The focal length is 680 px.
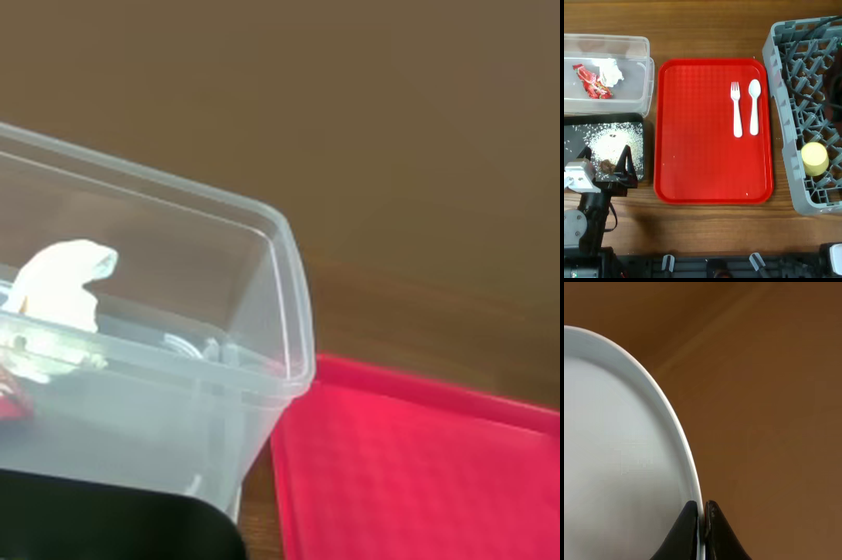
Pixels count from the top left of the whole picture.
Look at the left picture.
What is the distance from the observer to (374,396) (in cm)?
46.3

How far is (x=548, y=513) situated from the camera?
41.6 cm

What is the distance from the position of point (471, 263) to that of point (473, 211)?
0.057 meters

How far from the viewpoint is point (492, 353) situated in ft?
1.964

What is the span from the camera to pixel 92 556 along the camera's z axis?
0.887 ft

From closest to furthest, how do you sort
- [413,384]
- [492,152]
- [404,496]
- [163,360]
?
[163,360] → [404,496] → [413,384] → [492,152]

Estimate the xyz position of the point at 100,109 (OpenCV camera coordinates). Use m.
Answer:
(-0.151, -0.143, 0.569)

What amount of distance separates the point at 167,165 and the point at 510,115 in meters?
0.308

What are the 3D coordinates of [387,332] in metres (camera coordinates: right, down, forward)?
(0.090, 0.044, 0.565)

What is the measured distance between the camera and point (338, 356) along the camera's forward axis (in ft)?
1.650

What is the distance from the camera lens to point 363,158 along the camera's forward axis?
616 millimetres

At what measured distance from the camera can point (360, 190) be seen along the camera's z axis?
63.0cm

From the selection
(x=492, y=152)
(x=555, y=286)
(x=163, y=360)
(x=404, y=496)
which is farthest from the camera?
(x=555, y=286)

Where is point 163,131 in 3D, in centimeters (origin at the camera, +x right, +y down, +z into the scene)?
(-10.1, -12.6, 58.3)

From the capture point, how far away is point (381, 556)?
0.336m

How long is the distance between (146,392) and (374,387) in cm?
24.3

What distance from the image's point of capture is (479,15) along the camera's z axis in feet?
1.865

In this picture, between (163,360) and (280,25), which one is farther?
(280,25)

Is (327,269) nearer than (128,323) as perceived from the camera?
No

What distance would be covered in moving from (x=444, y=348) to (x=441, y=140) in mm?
188

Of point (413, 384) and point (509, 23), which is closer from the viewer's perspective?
point (413, 384)

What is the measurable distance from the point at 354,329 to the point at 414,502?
0.617ft

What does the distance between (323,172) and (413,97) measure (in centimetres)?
10.0
